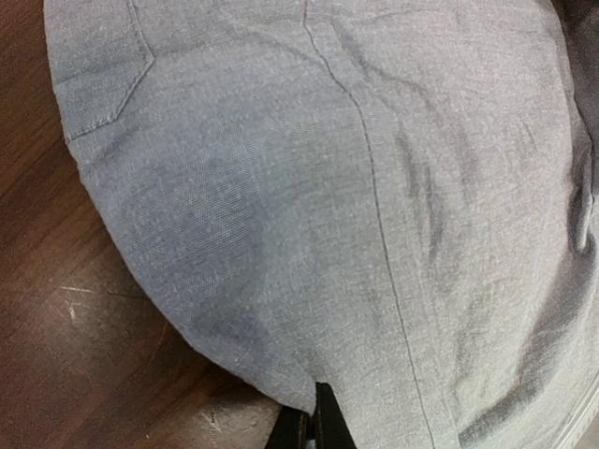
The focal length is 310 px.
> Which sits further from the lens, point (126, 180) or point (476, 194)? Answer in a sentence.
Point (476, 194) is the farther one.
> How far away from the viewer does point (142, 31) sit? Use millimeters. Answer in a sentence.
That's 78 mm.
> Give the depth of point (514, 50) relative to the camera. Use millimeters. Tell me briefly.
134 mm.
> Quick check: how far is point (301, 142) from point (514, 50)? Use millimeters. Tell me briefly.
150 mm
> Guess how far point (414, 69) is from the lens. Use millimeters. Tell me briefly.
Around 113 mm.
